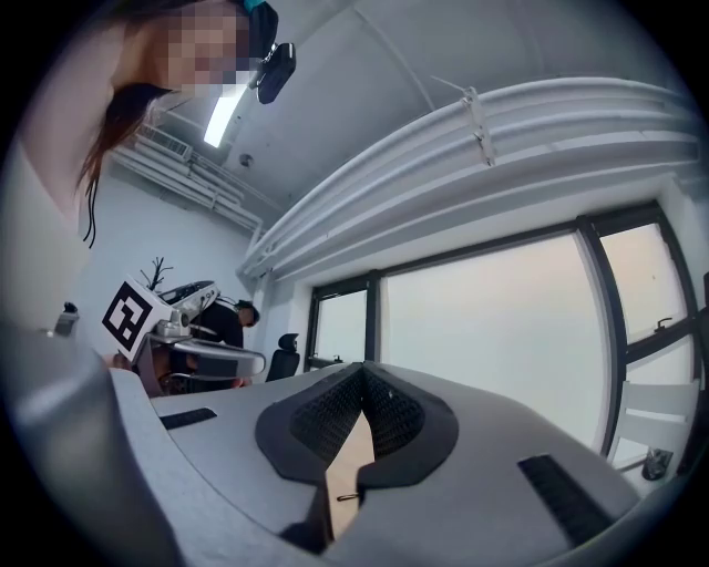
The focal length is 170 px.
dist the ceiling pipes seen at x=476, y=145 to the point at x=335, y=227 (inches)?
41.6 inches
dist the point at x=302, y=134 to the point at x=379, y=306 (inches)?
84.6 inches
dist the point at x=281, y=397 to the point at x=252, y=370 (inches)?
5.1 inches
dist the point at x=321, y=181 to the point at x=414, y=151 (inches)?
73.1 inches
